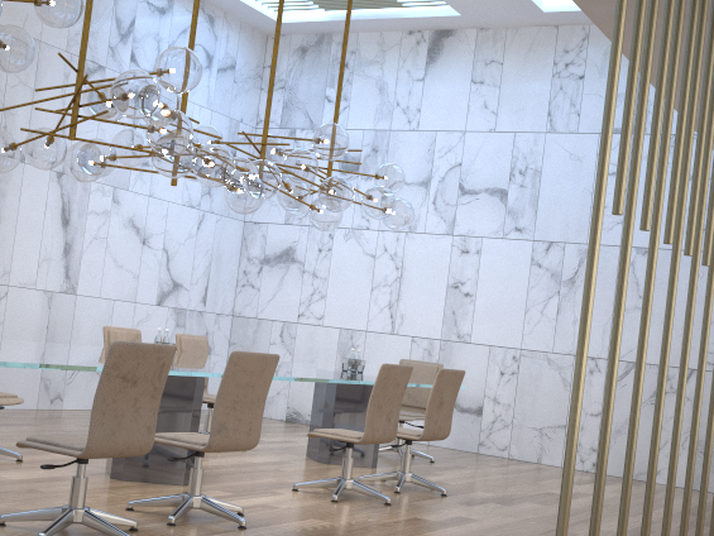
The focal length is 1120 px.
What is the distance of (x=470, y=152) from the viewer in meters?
13.4

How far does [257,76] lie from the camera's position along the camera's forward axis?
48.6 ft

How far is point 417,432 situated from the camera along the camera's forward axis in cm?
885

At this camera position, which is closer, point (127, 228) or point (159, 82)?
point (159, 82)

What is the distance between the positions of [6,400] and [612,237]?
23.6ft

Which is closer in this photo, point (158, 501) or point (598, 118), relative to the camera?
point (158, 501)

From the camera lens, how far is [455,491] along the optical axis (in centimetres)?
916

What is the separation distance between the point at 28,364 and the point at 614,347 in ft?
11.6

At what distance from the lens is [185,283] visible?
1375cm

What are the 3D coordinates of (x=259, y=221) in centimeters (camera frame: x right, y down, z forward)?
(-128, -60, 1467)

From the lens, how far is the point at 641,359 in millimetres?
2690

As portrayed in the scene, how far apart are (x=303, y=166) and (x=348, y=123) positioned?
5.35 meters

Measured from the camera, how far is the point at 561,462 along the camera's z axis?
40.8ft

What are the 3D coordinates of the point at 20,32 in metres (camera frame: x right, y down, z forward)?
(-1.97, -1.38, 6.56)

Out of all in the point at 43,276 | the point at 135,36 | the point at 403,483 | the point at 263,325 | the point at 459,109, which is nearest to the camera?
the point at 403,483

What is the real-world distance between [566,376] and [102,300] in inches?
206

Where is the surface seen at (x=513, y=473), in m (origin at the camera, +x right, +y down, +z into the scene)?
(1.56, 2.05, 11.15)

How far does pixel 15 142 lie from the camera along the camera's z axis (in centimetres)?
715

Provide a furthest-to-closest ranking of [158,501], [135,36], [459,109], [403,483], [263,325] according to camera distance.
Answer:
[263,325] > [459,109] > [135,36] > [403,483] > [158,501]

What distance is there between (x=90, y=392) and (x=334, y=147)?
17.8ft

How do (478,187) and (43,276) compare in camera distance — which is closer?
(43,276)

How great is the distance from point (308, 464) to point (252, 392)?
3509 millimetres

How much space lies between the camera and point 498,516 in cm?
801
